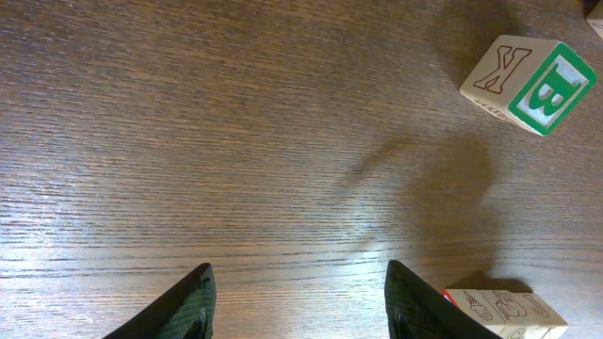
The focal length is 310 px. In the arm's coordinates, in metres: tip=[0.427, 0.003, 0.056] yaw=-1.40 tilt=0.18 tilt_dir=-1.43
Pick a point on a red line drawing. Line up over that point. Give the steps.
Red line drawing: at (486, 84)
Spot straight below the gripper: (277, 180)
Gap right in the picture ≈ 0.091 m
Gap up in the picture ≈ 0.047 m
Picture right, in the arm's axes = (cos(yaw), sin(yaw)) = (cos(-1.40), sin(-1.40)) = (0.170, -0.985)
Picture up, in the arm's axes = (-sin(yaw), cos(yaw)) = (0.985, 0.170)
Move = gap right · picture right + gap up · picture up = 0.091 · (0.170, -0.985) + 0.047 · (0.985, 0.170) = (0.062, -0.082) m
New position = tip + move = (0.427, 0.003) + (0.062, -0.082) = (0.489, -0.079) m
Length of the move = √(0.062² + (-0.082)²) = 0.103 m
Lined up before the move (within 0.02 m)? 0.103 ≥ 0.02, so no
